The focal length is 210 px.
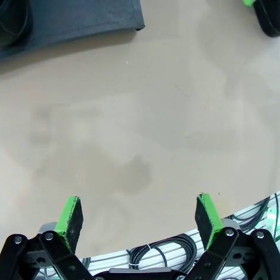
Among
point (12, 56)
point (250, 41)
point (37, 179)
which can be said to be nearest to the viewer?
point (12, 56)

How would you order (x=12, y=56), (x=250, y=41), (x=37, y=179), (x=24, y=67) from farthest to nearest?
1. (x=250, y=41)
2. (x=37, y=179)
3. (x=24, y=67)
4. (x=12, y=56)

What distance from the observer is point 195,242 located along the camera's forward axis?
499mm

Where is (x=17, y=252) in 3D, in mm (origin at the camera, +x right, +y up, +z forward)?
(-55, -51, 74)

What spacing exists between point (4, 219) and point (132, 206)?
8.11 inches

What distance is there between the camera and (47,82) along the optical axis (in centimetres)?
25.8

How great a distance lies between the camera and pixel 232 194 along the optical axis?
1.089ft

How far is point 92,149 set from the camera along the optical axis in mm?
280

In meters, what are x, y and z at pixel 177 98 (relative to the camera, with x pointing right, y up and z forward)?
(0.054, 0.059, 0.293)

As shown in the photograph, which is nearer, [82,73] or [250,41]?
[82,73]

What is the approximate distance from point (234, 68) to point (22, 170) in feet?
1.178

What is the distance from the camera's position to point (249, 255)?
8.3cm

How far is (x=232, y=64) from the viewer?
0.994 ft

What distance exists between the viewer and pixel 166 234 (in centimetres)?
31.7

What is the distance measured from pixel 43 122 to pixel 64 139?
0.038 meters

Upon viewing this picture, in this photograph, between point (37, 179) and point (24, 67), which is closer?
point (24, 67)

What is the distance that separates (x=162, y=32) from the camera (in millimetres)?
277

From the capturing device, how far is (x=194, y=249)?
48.4 cm

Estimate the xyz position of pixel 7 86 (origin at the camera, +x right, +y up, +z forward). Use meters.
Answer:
(-0.183, 0.075, 0.247)

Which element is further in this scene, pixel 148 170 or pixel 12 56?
pixel 148 170

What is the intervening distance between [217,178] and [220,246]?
257 mm

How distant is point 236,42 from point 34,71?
317 millimetres

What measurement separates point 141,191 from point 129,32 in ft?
0.745
